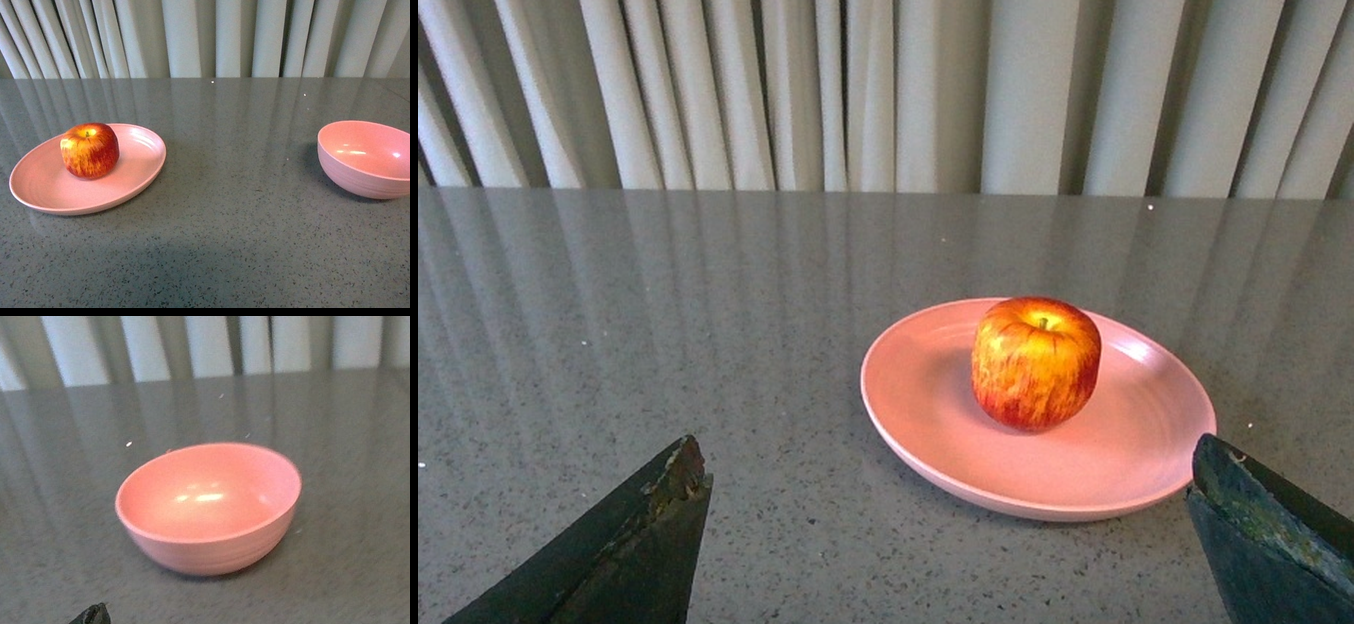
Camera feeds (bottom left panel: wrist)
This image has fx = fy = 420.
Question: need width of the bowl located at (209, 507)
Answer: approx. 12.5cm

